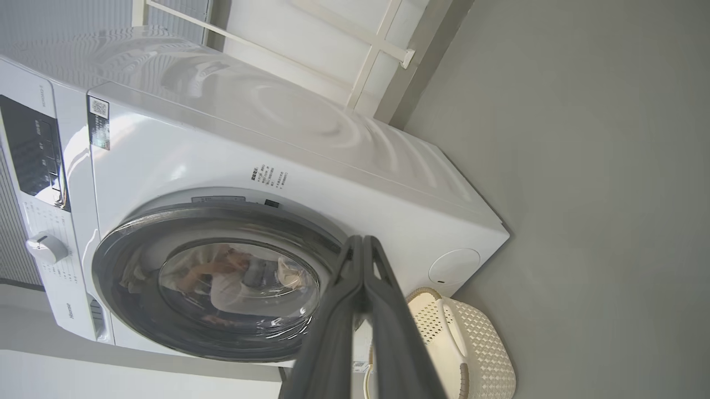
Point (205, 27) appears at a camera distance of 864 mm.
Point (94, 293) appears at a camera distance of 456 mm.
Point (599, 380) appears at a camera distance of 321 mm.
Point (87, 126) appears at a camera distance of 303 mm.
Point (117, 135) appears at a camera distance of 312 mm.
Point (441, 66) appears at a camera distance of 930 mm.
